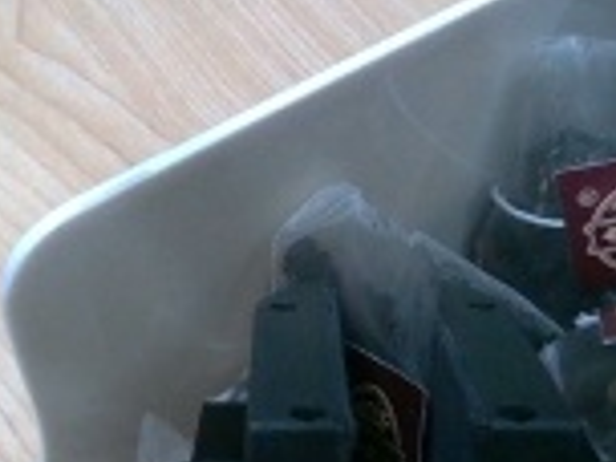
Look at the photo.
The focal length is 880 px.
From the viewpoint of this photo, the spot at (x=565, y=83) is 11.9 centimetres away.
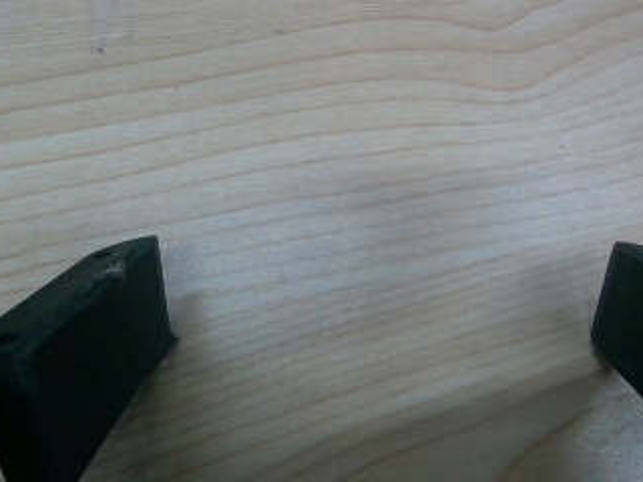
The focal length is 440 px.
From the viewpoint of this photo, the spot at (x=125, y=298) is 7.4 centimetres away.
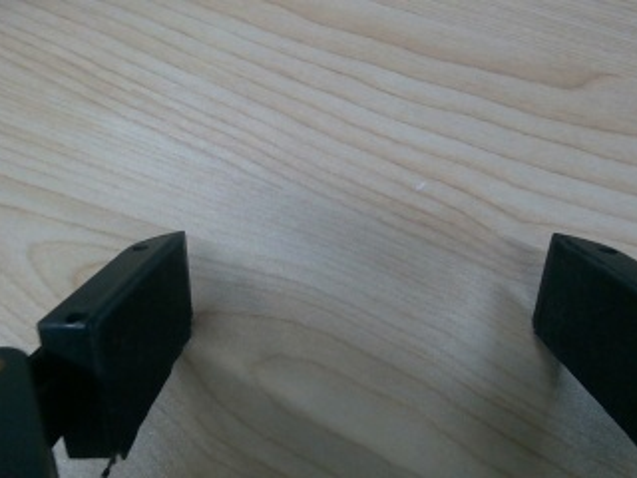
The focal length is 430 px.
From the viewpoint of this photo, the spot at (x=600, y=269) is 7.3 centimetres away.
